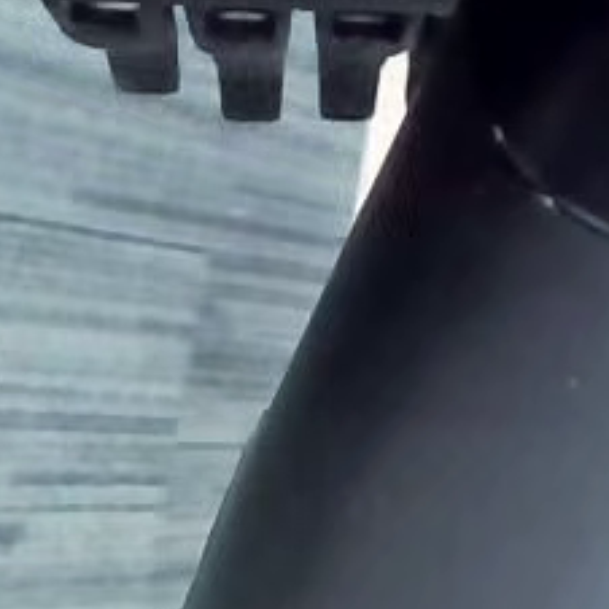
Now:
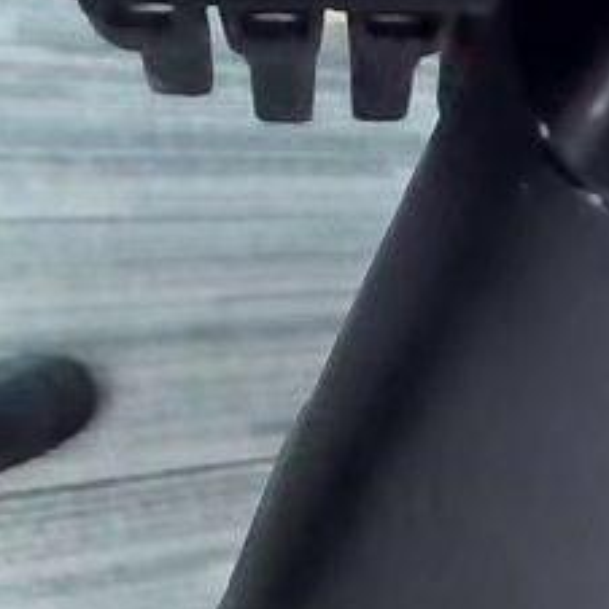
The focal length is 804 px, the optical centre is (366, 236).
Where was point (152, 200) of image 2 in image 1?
out of view
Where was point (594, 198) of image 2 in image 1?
moved
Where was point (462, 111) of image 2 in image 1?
on the gripper
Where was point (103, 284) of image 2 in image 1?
out of view
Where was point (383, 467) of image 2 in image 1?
on the gripper
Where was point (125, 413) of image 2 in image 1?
out of view
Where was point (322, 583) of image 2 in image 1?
on the gripper
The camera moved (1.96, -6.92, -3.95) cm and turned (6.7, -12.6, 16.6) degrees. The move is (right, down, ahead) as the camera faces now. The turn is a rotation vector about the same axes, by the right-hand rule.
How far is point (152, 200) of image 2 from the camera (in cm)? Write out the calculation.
In image 1: out of view, so can't triangulate
Estimated depth ≈ 61.4 cm
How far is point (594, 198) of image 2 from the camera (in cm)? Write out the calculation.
In image 1: it moved, so can't triangulate
Estimated depth ≈ 4.7 cm
